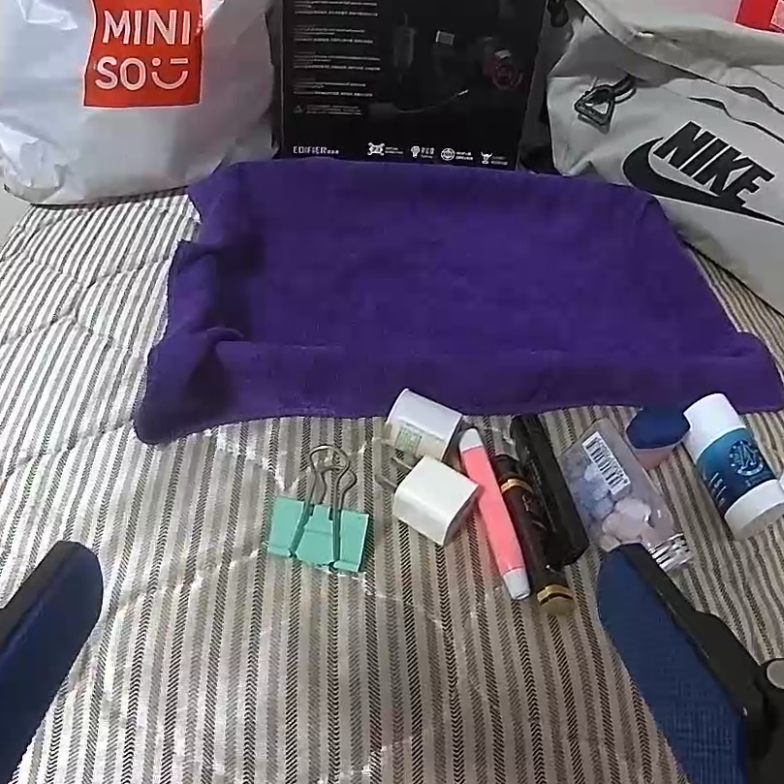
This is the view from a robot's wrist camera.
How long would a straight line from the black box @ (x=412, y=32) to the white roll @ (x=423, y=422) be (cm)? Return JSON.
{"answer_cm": 32.0}
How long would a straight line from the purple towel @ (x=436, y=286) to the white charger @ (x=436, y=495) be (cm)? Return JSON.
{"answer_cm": 16.9}
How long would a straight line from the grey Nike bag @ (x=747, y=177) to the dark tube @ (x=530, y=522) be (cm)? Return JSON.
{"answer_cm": 32.6}
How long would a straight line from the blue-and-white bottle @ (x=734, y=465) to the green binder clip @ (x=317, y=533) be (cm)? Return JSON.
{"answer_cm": 20.9}
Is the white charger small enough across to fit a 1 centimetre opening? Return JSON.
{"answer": false}
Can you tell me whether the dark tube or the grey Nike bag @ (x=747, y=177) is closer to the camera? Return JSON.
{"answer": "dark tube"}
